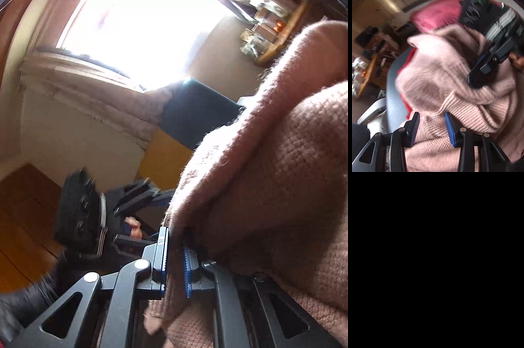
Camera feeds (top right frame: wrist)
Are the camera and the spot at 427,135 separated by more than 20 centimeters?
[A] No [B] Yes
[A]

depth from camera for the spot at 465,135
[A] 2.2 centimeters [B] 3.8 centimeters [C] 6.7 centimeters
[C]

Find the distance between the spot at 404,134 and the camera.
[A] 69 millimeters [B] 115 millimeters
[A]

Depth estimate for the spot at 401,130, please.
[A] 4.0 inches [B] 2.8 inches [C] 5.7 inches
[B]

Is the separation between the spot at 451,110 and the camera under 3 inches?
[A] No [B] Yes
[A]

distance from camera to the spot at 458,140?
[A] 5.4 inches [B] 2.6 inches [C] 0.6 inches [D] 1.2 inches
[B]

